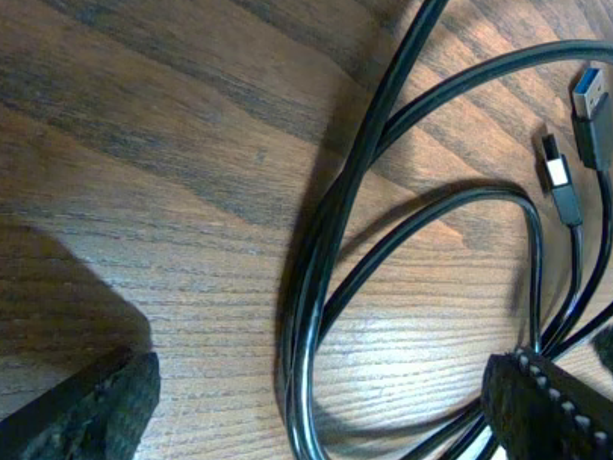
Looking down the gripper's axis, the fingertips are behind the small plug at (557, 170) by 3.4in.
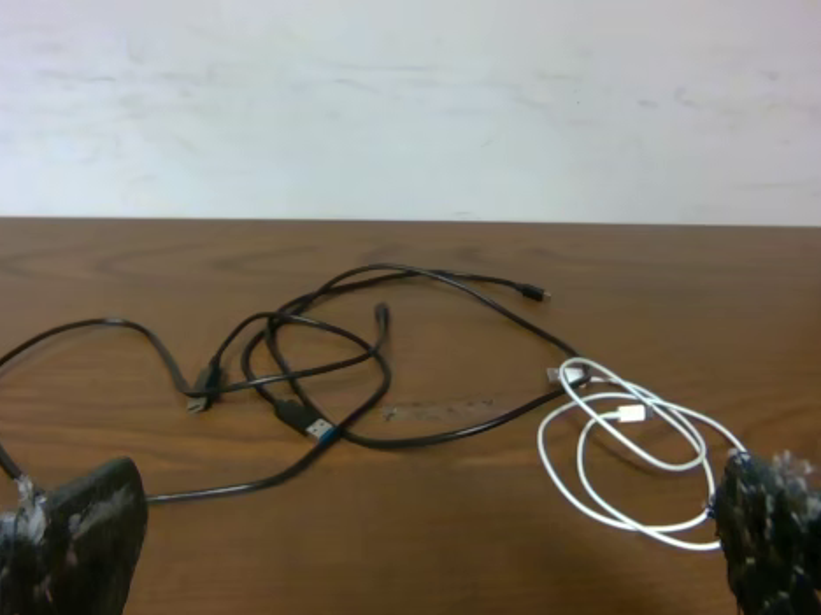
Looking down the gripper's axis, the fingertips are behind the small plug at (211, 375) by 9.9in.
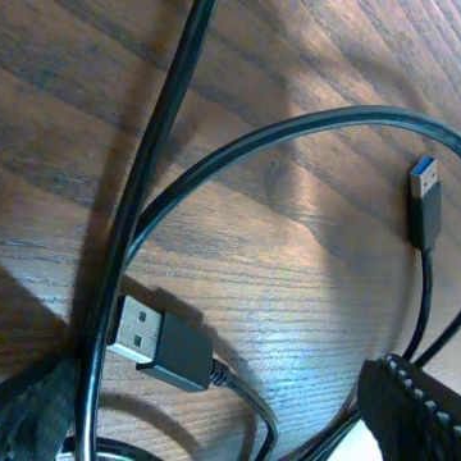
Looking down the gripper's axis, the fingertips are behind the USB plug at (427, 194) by 3.3in.
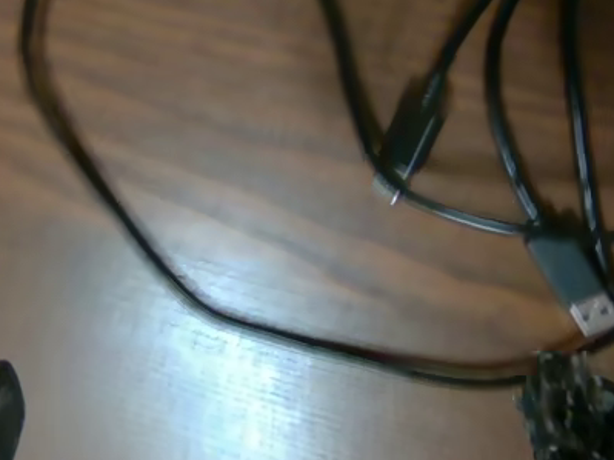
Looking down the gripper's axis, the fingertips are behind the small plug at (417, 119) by 3.9in.
